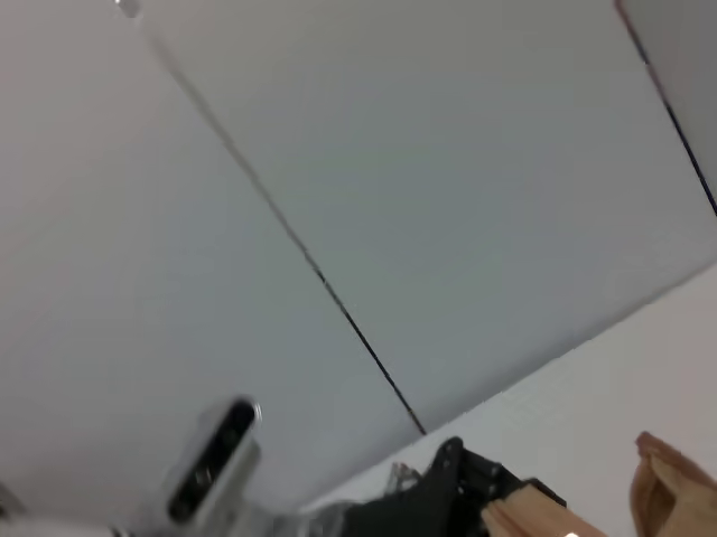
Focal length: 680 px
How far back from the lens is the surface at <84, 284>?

73.8 cm

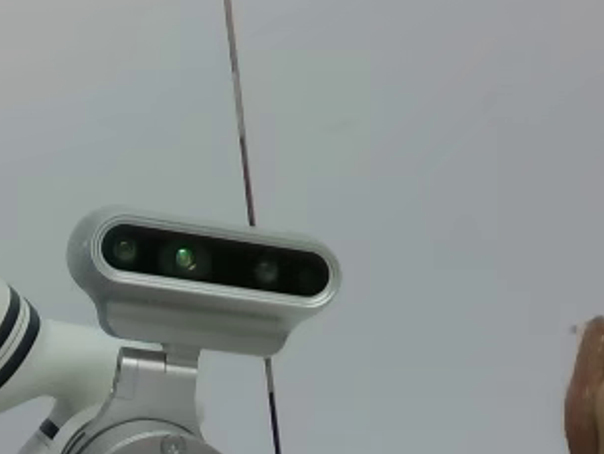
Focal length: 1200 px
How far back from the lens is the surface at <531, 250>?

87.4 cm

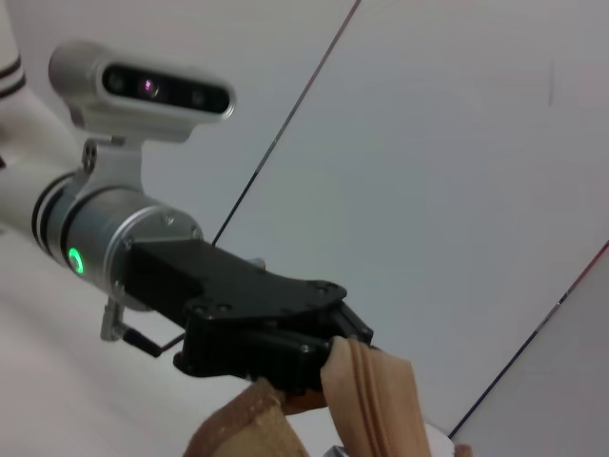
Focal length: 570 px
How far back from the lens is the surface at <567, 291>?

74.2 cm

